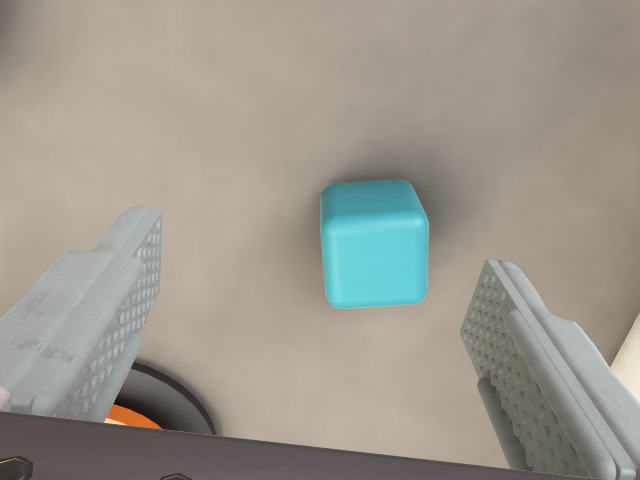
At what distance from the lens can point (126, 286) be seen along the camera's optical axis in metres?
0.110

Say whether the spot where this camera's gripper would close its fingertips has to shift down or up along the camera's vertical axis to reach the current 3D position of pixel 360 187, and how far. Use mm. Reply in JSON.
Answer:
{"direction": "up", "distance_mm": 35}

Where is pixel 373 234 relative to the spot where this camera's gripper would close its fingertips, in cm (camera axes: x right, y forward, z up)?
(2.1, 5.0, 1.3)

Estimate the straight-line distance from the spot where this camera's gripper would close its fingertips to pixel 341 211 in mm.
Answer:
61

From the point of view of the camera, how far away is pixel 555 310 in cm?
28.0

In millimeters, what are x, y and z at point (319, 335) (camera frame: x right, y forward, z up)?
(0, 287, -54)

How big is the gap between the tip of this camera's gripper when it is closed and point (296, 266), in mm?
114

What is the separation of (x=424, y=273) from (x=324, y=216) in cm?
4.9

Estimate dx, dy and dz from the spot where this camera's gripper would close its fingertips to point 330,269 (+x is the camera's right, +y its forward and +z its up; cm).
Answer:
(0.4, 5.9, -0.2)

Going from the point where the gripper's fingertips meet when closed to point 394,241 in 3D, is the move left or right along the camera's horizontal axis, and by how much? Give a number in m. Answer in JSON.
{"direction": "right", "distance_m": 0.030}

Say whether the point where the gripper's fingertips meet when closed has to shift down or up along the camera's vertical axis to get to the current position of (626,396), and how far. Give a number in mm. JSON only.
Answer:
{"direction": "down", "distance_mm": 21}

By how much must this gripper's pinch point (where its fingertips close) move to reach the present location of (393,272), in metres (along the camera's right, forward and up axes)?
(0.031, 0.058, -0.003)

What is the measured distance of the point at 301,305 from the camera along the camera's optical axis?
278mm

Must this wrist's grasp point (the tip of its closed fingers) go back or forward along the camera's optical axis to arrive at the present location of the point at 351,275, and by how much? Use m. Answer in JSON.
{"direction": "forward", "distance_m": 0.059}

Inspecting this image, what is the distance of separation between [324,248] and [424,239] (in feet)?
0.135

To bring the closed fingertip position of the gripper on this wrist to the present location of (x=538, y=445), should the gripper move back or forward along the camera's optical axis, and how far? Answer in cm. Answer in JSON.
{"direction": "back", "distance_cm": 4.5}

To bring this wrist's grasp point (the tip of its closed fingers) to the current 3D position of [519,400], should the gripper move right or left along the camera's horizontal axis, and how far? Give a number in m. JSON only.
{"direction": "right", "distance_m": 0.047}

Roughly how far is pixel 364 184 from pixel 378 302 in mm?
56

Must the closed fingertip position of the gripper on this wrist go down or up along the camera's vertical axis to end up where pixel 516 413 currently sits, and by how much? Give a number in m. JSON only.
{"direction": "down", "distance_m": 0.030}

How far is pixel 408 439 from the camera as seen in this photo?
32.3cm
